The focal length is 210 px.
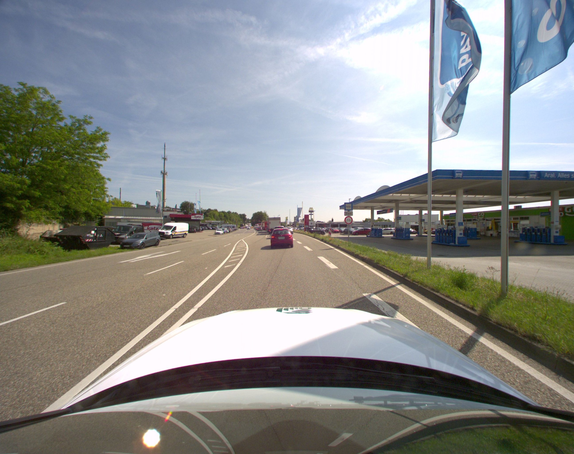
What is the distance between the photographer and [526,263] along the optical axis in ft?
33.3

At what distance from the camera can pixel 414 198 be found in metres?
26.3

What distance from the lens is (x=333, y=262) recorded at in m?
8.93

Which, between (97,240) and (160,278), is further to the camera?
(97,240)

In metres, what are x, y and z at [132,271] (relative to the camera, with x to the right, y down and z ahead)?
(-6.45, 1.83, 8.75)

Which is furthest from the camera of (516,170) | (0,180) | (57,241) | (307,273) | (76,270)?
(57,241)

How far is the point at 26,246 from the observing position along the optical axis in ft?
43.2

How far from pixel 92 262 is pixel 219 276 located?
33.2 feet

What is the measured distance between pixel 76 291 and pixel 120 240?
2105 centimetres

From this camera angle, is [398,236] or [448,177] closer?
[448,177]

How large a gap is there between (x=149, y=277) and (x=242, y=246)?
11.2 metres

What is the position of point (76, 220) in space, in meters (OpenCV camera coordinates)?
(-28.73, -0.72, 28.77)

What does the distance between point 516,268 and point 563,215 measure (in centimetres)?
2628

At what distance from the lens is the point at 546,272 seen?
26.1 feet

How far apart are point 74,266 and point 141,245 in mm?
10129

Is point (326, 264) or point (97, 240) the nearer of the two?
point (326, 264)

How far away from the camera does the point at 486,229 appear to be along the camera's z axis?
3275cm

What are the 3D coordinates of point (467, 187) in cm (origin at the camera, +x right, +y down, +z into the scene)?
(1495, -322, 1823)

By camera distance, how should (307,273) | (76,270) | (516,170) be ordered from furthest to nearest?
(516,170), (76,270), (307,273)

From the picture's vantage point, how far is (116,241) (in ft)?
74.8

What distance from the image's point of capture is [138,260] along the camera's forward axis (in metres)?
12.0

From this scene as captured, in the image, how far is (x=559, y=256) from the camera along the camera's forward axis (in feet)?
40.1

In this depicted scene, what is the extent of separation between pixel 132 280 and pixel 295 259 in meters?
6.22
